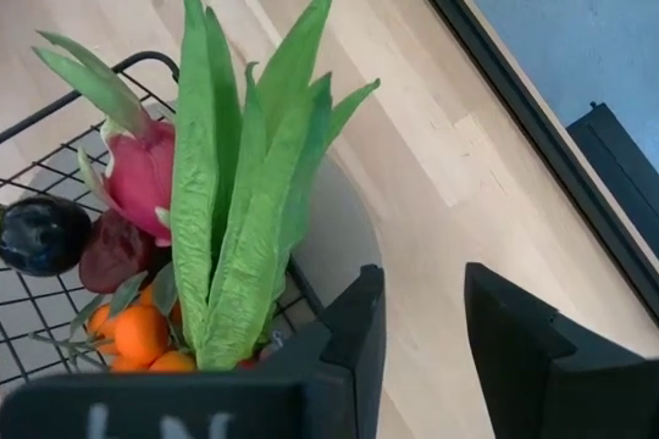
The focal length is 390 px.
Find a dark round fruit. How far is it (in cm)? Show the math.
Location: (44, 227)
Endpoints: (28, 274), (53, 197)
Apparent size = √((53 - 28)² + (274 - 197)²) = 81 px
Physical size ≈ 6.1 cm
Depth = focal length × physical size / apparent size = 390 × 6.1 / 81 = 29.4 cm
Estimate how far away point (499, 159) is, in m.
0.374
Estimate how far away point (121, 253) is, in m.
0.317
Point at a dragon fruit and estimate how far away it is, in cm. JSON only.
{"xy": [133, 183], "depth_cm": 27.7}
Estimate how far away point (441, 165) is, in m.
0.376
